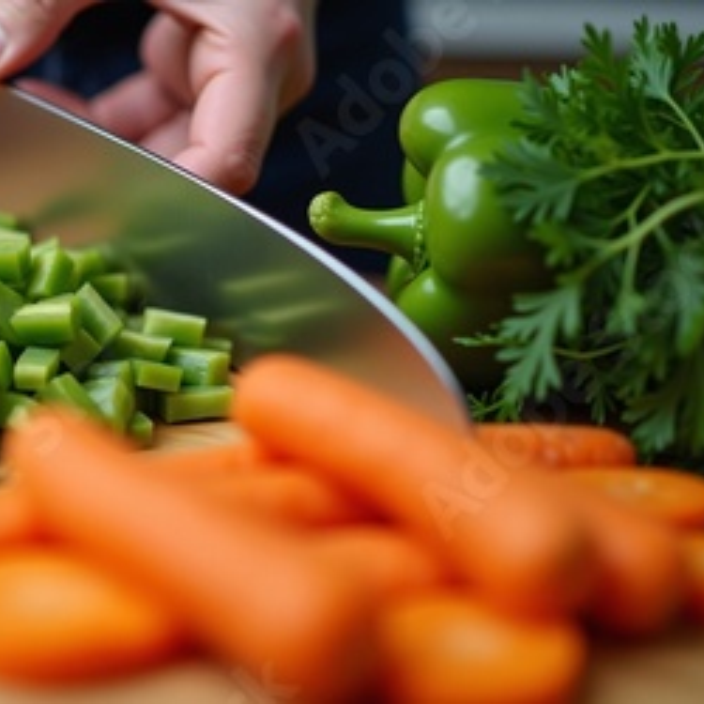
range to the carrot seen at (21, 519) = 51.0 cm
